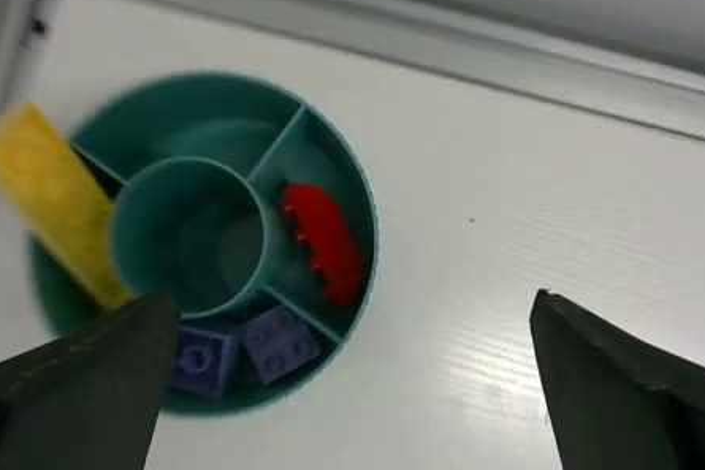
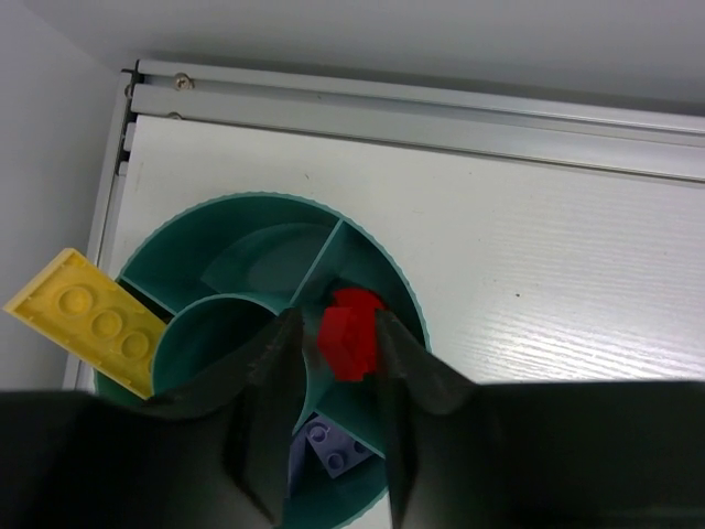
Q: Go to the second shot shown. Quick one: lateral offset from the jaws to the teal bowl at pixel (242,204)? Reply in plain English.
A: Measured sideways from the fingers, the position of the teal bowl at pixel (242,204) is 45 mm to the left.
